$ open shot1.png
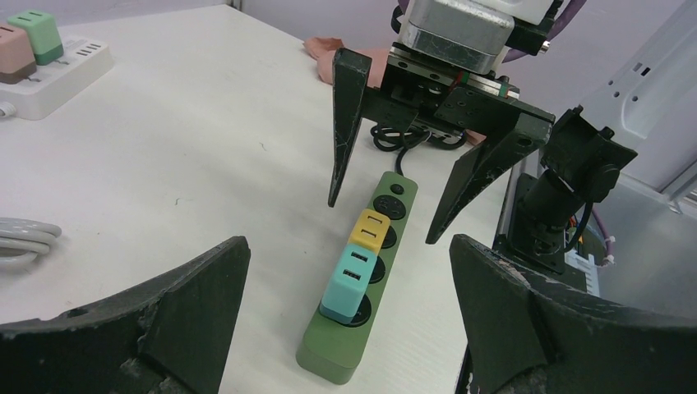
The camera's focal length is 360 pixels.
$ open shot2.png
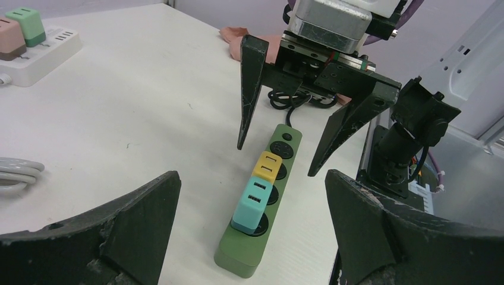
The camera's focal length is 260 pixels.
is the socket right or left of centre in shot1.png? Left.
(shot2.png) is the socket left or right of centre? Left.
